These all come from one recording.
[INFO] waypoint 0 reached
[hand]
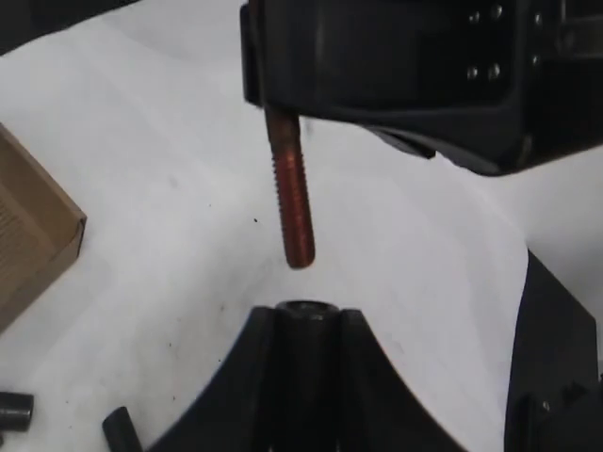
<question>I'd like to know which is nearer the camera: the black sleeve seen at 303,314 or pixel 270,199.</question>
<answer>the black sleeve seen at 303,314</answer>
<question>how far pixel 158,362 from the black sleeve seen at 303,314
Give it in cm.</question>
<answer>approx. 24 cm</answer>
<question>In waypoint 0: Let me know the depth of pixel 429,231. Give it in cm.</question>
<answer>approx. 53 cm</answer>
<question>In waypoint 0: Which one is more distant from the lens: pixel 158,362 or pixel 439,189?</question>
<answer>pixel 439,189</answer>
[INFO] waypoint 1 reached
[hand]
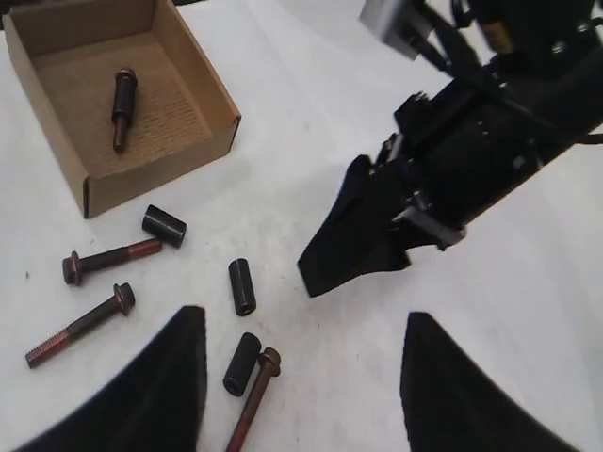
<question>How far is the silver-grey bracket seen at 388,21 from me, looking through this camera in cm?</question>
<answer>approx. 25 cm</answer>
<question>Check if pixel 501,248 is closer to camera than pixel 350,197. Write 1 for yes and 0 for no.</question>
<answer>0</answer>
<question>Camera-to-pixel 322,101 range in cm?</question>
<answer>approx. 49 cm</answer>
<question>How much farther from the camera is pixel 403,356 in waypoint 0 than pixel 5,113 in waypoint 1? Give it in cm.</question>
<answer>6 cm</answer>
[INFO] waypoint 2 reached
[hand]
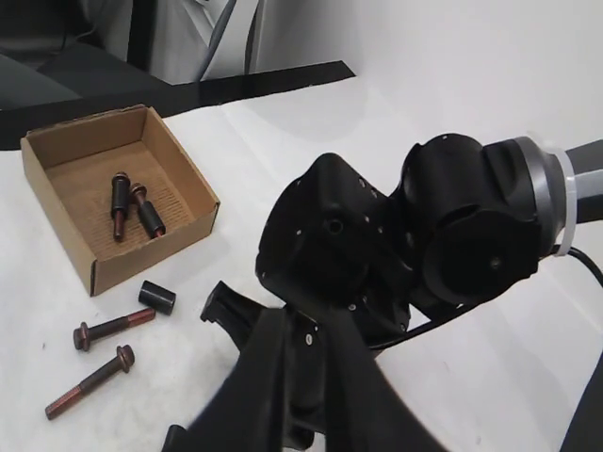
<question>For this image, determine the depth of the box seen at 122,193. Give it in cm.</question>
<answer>approx. 47 cm</answer>
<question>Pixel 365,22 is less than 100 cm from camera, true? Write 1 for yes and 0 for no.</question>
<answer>1</answer>
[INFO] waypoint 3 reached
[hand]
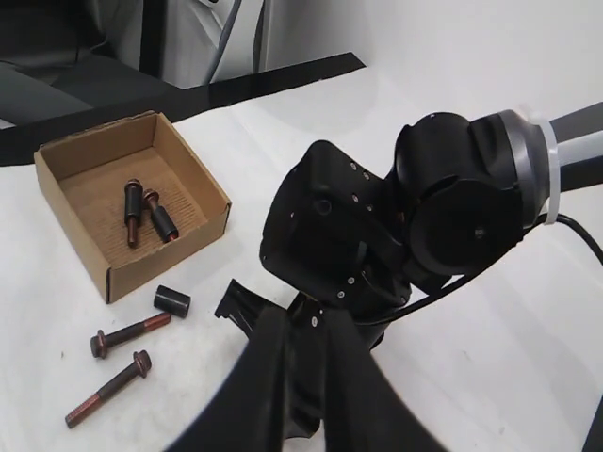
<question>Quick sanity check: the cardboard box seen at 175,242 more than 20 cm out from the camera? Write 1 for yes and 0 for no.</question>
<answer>1</answer>
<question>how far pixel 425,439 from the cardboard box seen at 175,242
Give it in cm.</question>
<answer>approx. 38 cm</answer>
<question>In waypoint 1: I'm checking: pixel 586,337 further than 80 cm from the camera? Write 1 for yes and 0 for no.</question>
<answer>0</answer>
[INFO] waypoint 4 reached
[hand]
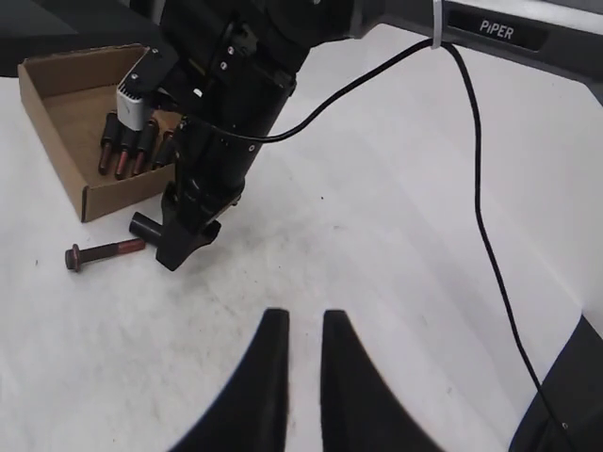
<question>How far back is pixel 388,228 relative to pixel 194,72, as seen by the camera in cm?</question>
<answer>approx. 25 cm</answer>
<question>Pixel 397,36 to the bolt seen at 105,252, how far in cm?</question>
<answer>approx. 61 cm</answer>
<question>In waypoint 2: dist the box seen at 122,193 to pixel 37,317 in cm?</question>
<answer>approx. 14 cm</answer>
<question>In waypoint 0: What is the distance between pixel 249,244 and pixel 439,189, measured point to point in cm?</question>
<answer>approx. 28 cm</answer>
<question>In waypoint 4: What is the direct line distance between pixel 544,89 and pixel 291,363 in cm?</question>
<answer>approx. 48 cm</answer>
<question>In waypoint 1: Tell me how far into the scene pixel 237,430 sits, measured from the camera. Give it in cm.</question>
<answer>approx. 28 cm</answer>
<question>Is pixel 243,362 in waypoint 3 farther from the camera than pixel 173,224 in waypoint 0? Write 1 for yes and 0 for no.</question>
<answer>0</answer>
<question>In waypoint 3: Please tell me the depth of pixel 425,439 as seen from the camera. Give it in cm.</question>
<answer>approx. 7 cm</answer>
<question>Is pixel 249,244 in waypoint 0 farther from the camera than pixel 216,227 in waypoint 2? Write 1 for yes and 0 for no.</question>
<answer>0</answer>
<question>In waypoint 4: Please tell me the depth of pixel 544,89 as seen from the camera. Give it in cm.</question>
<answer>approx. 61 cm</answer>
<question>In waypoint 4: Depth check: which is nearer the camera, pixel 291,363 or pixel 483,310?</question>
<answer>pixel 291,363</answer>
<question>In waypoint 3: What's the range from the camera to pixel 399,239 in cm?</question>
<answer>approx. 28 cm</answer>
